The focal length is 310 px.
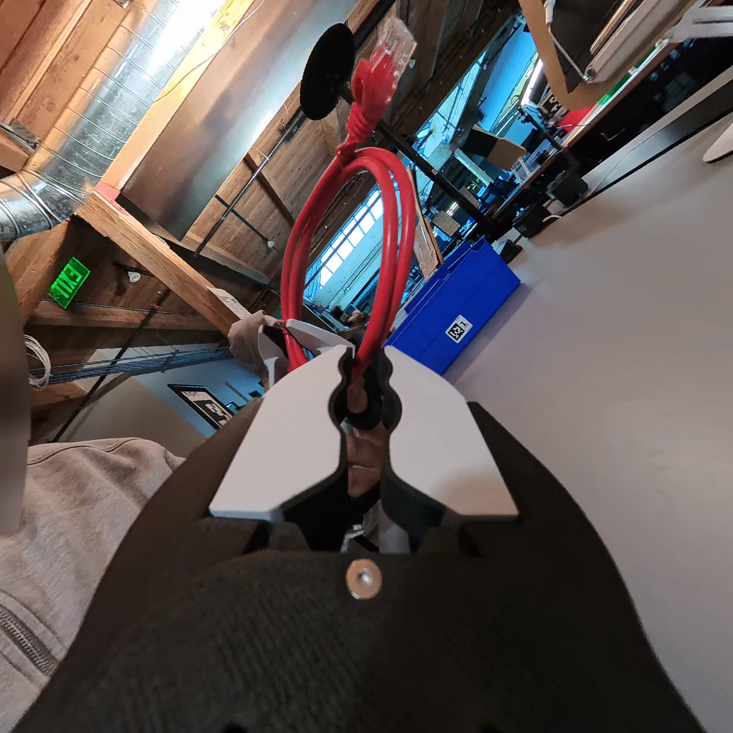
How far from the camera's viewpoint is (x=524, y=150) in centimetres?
234.0

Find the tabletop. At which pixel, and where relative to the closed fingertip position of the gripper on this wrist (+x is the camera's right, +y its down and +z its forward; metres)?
[594,396], offset (0.151, 0.027, 0.057)

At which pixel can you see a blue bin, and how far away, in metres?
[472,301], 0.522 metres

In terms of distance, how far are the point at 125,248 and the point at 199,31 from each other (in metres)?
1.297

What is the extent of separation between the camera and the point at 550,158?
2.038 m

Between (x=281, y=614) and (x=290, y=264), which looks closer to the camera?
(x=281, y=614)

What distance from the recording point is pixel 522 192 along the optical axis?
2.664 metres

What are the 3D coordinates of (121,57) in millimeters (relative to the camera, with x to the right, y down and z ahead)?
(-1239, -1563, 1555)

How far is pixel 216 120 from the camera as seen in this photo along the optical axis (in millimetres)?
2155

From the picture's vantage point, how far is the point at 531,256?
597 millimetres

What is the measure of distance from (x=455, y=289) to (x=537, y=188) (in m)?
2.731

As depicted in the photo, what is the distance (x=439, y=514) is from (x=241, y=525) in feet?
0.134

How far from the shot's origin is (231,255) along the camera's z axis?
4.821 meters

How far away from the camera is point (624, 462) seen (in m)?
0.155

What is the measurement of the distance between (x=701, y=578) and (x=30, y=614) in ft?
1.245

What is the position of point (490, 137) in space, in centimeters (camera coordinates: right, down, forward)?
(95.9, -176.8, 237.2)

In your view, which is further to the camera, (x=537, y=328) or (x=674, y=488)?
(x=537, y=328)

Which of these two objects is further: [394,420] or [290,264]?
[290,264]

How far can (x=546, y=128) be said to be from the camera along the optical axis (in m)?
1.888
